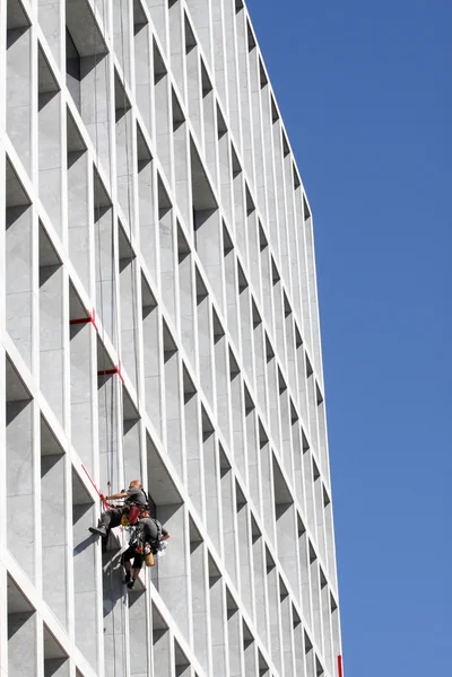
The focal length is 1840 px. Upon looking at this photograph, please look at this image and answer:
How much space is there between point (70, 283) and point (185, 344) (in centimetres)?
1454

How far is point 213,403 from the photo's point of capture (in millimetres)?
63188

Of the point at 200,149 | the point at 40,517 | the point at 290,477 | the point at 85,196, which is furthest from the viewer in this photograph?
the point at 290,477

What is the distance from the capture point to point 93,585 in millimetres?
45000

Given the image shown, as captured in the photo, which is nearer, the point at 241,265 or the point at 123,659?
the point at 123,659

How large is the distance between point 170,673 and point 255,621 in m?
15.1

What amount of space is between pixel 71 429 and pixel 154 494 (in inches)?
391

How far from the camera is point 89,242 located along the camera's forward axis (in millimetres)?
48094

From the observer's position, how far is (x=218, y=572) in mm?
60562

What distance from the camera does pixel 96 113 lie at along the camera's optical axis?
52562 millimetres

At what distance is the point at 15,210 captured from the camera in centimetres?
4350

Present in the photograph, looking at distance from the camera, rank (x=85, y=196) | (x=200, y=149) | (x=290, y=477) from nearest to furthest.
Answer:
1. (x=85, y=196)
2. (x=200, y=149)
3. (x=290, y=477)

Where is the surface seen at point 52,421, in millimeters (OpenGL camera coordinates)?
(-4049, -1939, -43000)

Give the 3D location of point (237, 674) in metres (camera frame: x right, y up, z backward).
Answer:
(0.40, -11.29, -61.88)

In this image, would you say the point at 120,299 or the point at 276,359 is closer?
the point at 120,299

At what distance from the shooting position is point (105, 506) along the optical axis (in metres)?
46.4

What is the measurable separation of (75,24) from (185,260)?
466 inches

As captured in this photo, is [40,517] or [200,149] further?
[200,149]

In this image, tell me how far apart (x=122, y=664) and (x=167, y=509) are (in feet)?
28.1

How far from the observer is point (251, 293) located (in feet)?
241

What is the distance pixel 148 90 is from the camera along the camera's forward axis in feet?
191

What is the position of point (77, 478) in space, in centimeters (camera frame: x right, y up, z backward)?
(-361, -342, -4475)

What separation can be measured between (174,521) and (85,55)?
46.9 ft
